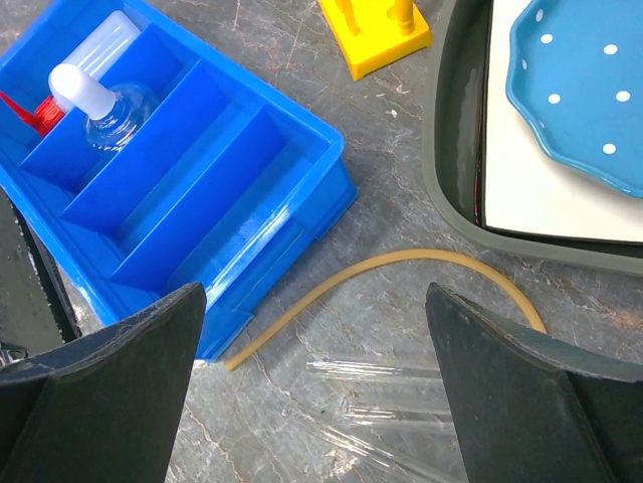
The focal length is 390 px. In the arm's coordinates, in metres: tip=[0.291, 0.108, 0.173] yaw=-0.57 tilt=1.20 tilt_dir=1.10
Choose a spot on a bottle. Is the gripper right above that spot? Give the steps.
Bottle: at (117, 111)
Spot straight below the gripper: (366, 335)
Error right in the image ≈ -0.199 m
Error up in the image ≈ 0.187 m
Image right, in the arm's axes = (cos(yaw), sin(yaw)) = (cos(-0.57), sin(-0.57)) = (0.842, -0.540)
Image up, in the arm's axes = (-sin(yaw), cos(yaw)) = (0.540, 0.842)
Move = error right · image right + error up · image up = -0.199 · (0.842, -0.540) + 0.187 · (0.540, 0.842) = (-0.067, 0.265) m
New position = tip + move = (0.291, 0.108) + (-0.067, 0.265) = (0.224, 0.373) m
Distance to move = √((-0.067)² + 0.265²) = 0.273 m
Lined up (within 0.02 m)? 0.273 ≥ 0.02, so no
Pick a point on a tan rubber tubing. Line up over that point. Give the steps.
Tan rubber tubing: at (416, 254)
Spot straight below the gripper: (366, 335)
Error right in the image ≈ 0.042 m
Error up in the image ≈ 0.061 m
Image right, in the arm's axes = (cos(yaw), sin(yaw)) = (cos(-0.57), sin(-0.57)) = (0.842, -0.540)
Image up, in the arm's axes = (-sin(yaw), cos(yaw)) = (0.540, 0.842)
Move = error right · image right + error up · image up = 0.042 · (0.842, -0.540) + 0.061 · (0.540, 0.842) = (0.068, 0.029) m
New position = tip + move = (0.291, 0.108) + (0.068, 0.029) = (0.359, 0.137) m
Distance to move = √(0.068² + 0.029²) = 0.074 m
Already lined up (within 0.02 m)? 0.074 ≥ 0.02, so no
